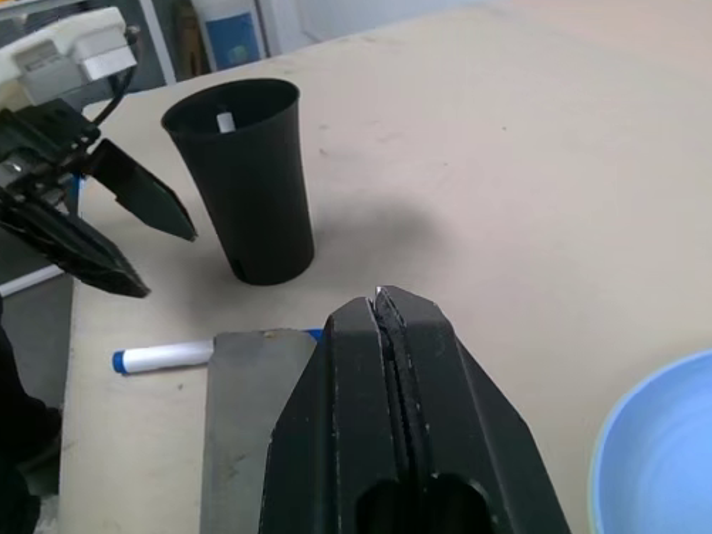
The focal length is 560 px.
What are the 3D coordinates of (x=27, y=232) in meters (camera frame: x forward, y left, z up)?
(0.269, 0.164, 0.018)

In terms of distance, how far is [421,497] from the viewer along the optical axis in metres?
0.060

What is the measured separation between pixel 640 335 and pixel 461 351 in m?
0.264

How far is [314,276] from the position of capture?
0.379 meters

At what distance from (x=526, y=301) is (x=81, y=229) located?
0.809 ft

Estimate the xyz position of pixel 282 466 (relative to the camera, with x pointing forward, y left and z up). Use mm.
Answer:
(61, 8, -22)

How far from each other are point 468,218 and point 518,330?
0.118 m

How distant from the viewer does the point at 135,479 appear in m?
0.270

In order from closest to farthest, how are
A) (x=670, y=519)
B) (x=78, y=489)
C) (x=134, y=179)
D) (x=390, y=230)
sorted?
(x=670, y=519) < (x=78, y=489) < (x=134, y=179) < (x=390, y=230)

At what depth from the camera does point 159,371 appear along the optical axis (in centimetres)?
32.5

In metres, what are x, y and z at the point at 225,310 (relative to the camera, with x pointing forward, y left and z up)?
(0.362, 0.085, -0.028)

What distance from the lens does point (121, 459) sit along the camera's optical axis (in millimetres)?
280

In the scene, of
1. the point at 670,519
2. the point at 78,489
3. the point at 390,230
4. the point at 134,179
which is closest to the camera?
the point at 670,519

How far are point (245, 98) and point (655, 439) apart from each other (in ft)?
0.977

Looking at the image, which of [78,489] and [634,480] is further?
[78,489]

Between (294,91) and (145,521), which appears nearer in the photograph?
(145,521)

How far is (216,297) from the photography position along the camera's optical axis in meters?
0.374

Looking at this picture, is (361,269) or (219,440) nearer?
(219,440)

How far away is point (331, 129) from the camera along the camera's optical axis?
0.564 meters

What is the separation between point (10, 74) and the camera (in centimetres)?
25.1

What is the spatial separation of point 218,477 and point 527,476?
0.194m

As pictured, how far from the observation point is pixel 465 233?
39.4cm

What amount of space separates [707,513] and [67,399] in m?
0.320
